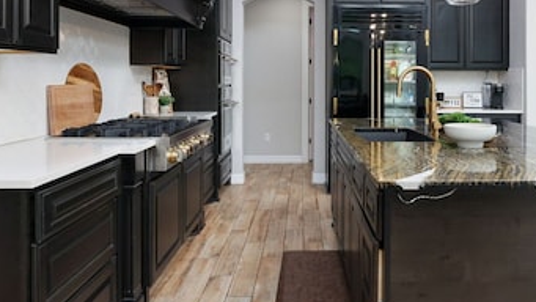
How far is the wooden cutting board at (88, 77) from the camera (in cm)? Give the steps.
Endpoints: (69, 70), (102, 104)
Actual size ≈ 30.6 cm
Size in pixels = sqrt((102 - 69)^2 + (104 - 70)^2) = 47 px
Focal length ≈ 470 px
Depth = focal length * actual size / size in pixels = 470 * 30.6 / 47 = 306.0 cm
